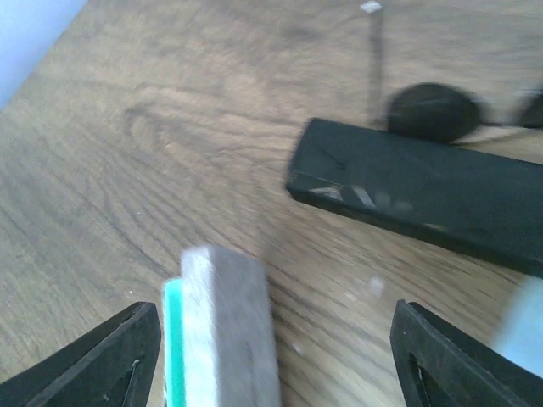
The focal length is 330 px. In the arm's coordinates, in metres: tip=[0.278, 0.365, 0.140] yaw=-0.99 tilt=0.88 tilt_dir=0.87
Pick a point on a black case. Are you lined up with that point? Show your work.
Black case: at (464, 201)
Where the gripper would land if it went straight down: (341, 332)
Gap right in the picture ≈ 0.075 m
Gap up in the picture ≈ 0.063 m
Picture right, in the arm's axes = (cos(yaw), sin(yaw)) = (cos(-0.99), sin(-0.99)) = (0.549, -0.836)
Picture up, in the arm's axes = (-sin(yaw), cos(yaw)) = (0.836, 0.549)
Move = gap right · picture right + gap up · picture up = 0.075 · (0.549, -0.836) + 0.063 · (0.836, 0.549) = (0.094, -0.028) m
New position = tip + move = (0.278, 0.365) + (0.094, -0.028) = (0.372, 0.337) m
Distance to move = √(0.094² + (-0.028)²) = 0.098 m
Lined up (within 0.02 m)? 0.098 ≥ 0.02, so no
